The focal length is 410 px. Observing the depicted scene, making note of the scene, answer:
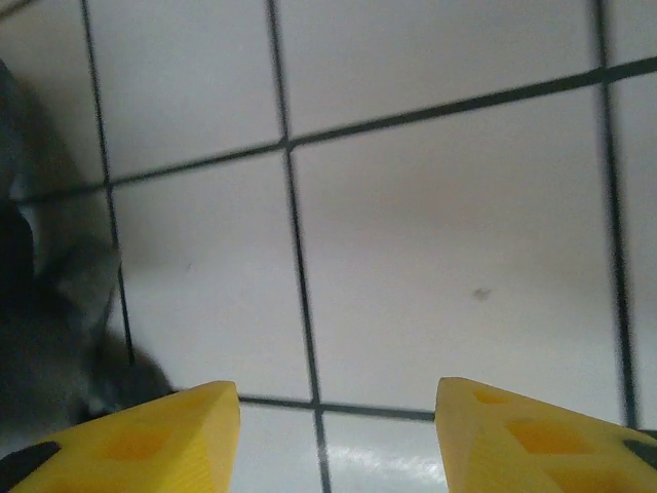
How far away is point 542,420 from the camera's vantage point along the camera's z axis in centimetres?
7.0

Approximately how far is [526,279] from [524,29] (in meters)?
0.073

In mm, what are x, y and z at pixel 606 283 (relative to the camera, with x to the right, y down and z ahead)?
(78, 9, 113)

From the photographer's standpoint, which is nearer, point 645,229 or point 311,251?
point 645,229

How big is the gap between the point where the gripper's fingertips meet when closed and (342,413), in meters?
0.064

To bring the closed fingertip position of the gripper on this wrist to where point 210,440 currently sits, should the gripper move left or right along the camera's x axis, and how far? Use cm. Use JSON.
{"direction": "left", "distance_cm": 2.4}

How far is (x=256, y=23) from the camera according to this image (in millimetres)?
152

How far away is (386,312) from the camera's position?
141mm

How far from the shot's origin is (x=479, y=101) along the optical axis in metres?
0.122

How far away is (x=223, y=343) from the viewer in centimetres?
17.2

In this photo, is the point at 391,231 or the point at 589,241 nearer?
the point at 589,241

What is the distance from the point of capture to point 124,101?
7.23 inches

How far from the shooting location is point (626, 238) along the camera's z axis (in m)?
0.110

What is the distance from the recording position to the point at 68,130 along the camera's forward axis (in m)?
0.201

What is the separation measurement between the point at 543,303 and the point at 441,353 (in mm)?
35

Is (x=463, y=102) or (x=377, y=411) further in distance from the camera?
(x=377, y=411)

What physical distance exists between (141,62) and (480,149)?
150 mm

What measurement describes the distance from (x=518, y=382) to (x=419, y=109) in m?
0.091

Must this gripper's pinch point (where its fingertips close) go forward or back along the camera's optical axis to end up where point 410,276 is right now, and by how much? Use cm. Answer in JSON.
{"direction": "forward", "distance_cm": 4.3}

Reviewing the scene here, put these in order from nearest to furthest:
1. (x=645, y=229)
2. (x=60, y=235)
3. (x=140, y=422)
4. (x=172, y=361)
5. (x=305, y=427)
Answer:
(x=140, y=422)
(x=645, y=229)
(x=305, y=427)
(x=172, y=361)
(x=60, y=235)

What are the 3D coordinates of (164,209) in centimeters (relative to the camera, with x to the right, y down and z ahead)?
(-7.2, -1.9, 17.9)

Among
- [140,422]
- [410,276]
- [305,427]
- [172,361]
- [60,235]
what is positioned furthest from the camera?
[60,235]

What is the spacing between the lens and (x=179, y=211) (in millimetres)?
175

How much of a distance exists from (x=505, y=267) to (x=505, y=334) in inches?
0.82

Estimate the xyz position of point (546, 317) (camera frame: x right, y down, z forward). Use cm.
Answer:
(6.5, 2.0, 12.0)

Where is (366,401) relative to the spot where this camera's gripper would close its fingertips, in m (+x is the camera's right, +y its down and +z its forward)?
(0.012, 0.020, 0.053)

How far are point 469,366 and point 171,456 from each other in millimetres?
99
